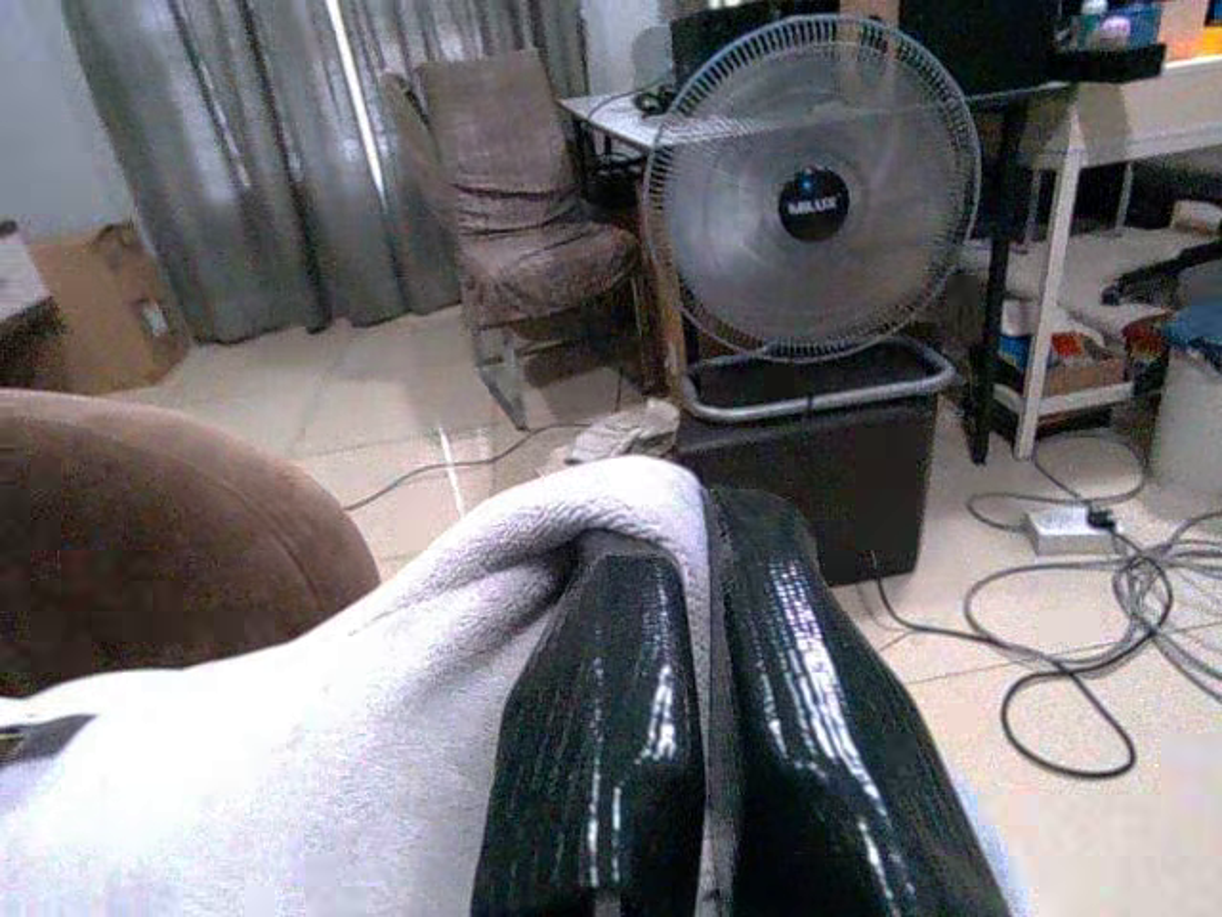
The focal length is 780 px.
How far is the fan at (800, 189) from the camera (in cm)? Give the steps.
Real span: about 44.6 cm
Edge pixels: (646, 189), (978, 189)
Span in the image = 978 - 646 = 332 px
Depth = focal length * real span / span in the image = 780 * 44.6 / 332 = 104.8 cm
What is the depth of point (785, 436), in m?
1.100
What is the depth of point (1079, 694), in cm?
102.1
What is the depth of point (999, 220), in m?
1.311
